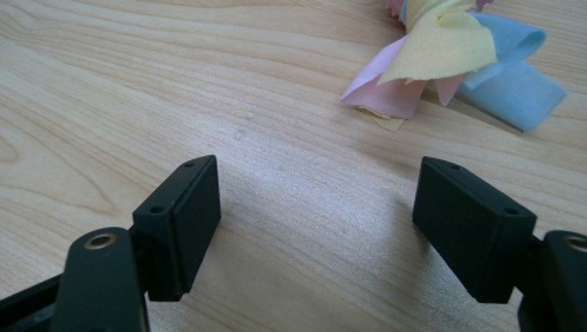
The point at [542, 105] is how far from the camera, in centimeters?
11.2 cm
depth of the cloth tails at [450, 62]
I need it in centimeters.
9.0 cm
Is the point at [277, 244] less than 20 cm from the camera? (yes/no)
yes
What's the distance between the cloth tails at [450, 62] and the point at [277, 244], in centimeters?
7.8 cm
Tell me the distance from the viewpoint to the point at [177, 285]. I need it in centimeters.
6.3 cm
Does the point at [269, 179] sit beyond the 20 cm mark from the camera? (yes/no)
no
